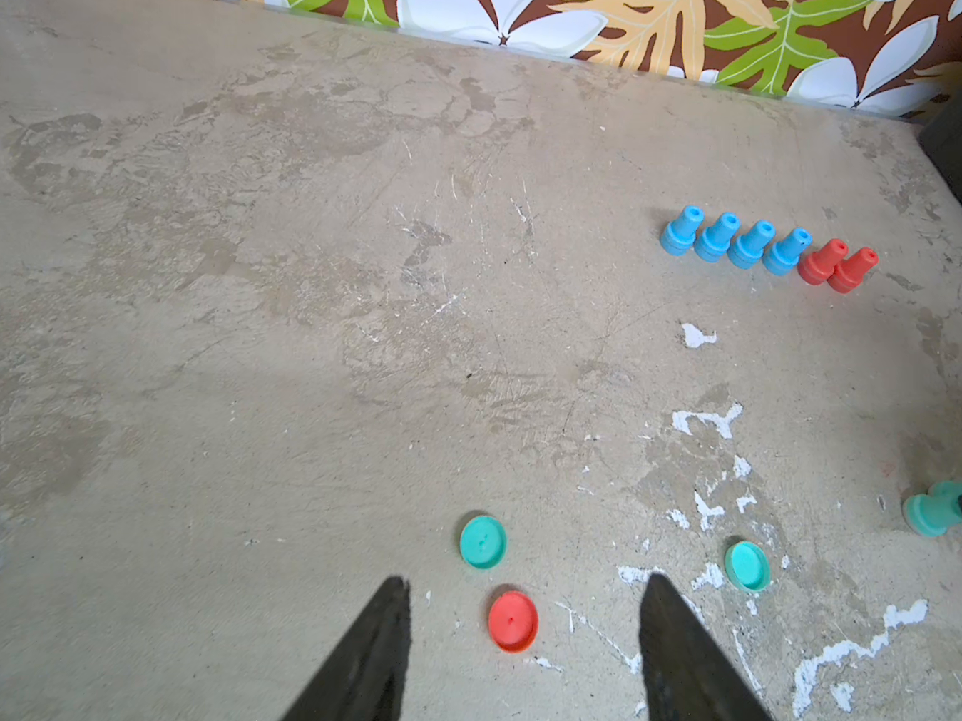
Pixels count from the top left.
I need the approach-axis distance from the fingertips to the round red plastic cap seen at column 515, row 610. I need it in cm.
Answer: The round red plastic cap seen at column 515, row 610 is 10.4 cm ahead.
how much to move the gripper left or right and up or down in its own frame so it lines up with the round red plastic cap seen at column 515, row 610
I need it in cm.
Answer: The sideways and vertical offset from the gripper's axis to the round red plastic cap seen at column 515, row 610 is 0.8 cm left and 15.3 cm down.
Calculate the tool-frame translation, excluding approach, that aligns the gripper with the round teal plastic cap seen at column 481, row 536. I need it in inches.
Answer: To line the gripper up with the round teal plastic cap seen at column 481, row 536 in its own frame, it should move 1.1 in left and 5.1 in down.
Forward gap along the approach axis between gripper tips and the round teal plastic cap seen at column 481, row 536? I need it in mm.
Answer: Roughly 130 mm.
